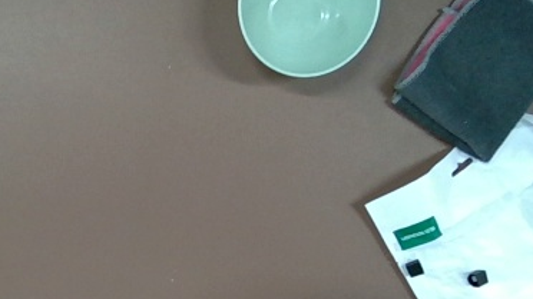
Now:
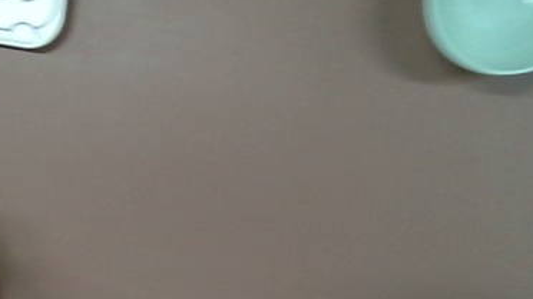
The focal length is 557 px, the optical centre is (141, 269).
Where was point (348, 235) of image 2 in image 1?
[189, 220]
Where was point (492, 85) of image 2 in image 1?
[298, 86]
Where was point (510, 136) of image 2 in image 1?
[316, 130]
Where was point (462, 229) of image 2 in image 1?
[283, 212]
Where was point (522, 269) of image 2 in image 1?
[333, 245]
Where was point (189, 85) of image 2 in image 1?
[36, 83]
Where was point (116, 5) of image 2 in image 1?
out of view
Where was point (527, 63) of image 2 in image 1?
[321, 68]
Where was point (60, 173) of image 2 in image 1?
out of view
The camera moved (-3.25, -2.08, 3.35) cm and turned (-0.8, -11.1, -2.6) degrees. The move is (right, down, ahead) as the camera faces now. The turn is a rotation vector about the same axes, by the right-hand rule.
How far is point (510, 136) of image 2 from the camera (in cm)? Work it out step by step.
Same point in image 1: (316, 130)
Lens distortion: too large to triangulate
Depth by eye ~ 46.0 cm
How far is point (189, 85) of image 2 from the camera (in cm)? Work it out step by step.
Same point in image 1: (36, 83)
Lens distortion: small
Corrected for the turn = (36, 83) rotated by (0.8, 11.1, 2.6) degrees = (153, 75)
Parallax in x = 153 - 189 = -36 px
Pixels from centre = 153 - 141 = 12 px
Depth = (focal length * move right - pixels from centre * move ahead) / parallax = (557 * (-3.25) - 12 * 3.35) / (-36) = (-1810.25 - 40.2) / (-36) = -1850.45 / (-36) = 51.4 cm
